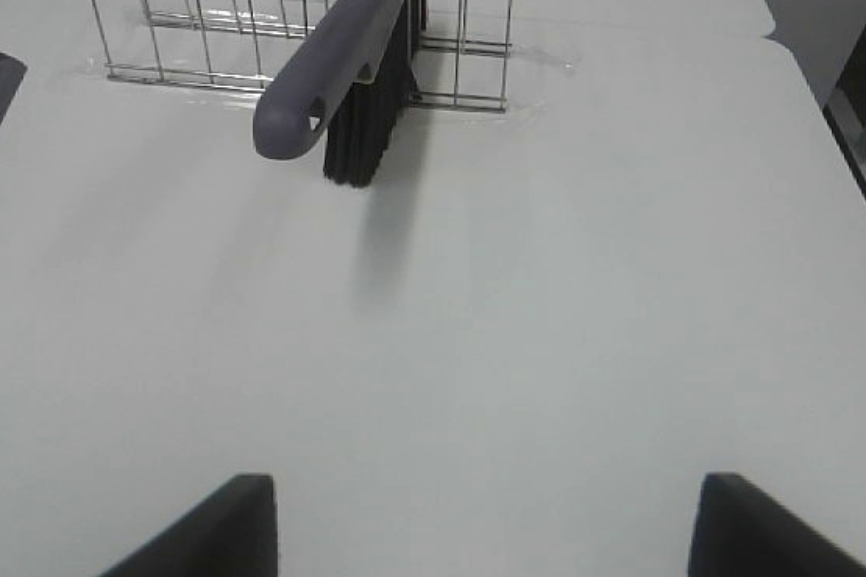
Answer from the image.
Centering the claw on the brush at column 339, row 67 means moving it 7 centimeters to the left and 5 centimeters up.
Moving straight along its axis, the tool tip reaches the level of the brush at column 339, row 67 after 30 centimeters.
